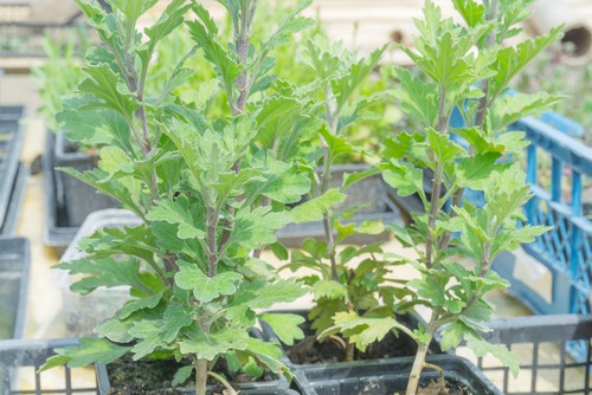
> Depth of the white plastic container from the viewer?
About 1.128 meters.
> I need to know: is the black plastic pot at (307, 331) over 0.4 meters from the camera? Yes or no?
Yes.
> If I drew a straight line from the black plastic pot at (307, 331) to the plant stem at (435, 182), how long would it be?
About 0.146 meters.
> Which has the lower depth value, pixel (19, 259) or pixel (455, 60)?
Pixel (455, 60).
